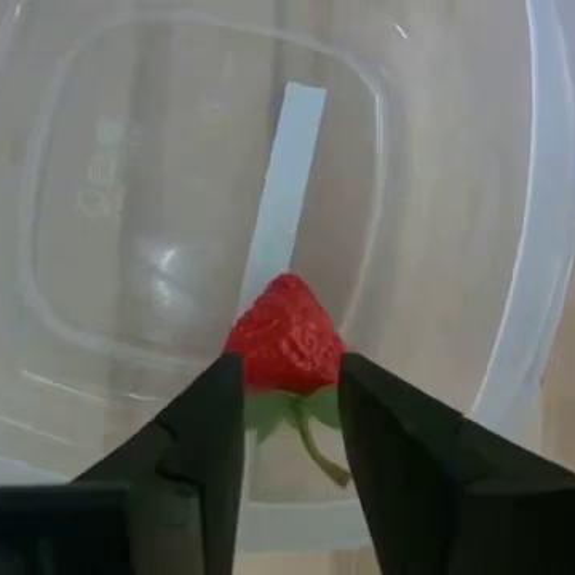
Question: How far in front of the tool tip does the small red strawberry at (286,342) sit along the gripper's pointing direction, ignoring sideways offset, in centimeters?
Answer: Roughly 1.2cm.

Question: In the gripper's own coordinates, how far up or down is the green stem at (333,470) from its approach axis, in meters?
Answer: It's 0.046m down.

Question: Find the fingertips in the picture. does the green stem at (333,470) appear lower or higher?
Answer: In the picture, the green stem at (333,470) appears lower than the fingertips.

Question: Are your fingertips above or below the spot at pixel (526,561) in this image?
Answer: In the image, the fingertips are above the spot at pixel (526,561).

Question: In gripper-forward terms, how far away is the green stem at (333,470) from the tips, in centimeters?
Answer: 2.5cm ahead.

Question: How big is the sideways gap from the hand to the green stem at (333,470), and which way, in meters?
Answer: Roughly 0.012m right for the green stem at (333,470).

